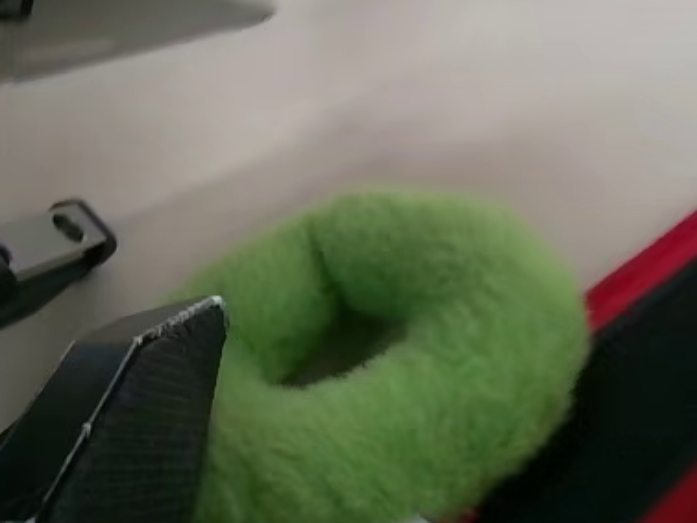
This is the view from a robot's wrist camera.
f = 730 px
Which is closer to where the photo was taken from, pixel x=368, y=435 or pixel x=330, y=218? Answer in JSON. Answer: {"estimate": "pixel x=368, y=435"}
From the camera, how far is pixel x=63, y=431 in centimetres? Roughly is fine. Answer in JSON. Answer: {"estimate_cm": 6}
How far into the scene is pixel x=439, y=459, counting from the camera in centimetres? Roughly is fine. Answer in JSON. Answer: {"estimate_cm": 10}
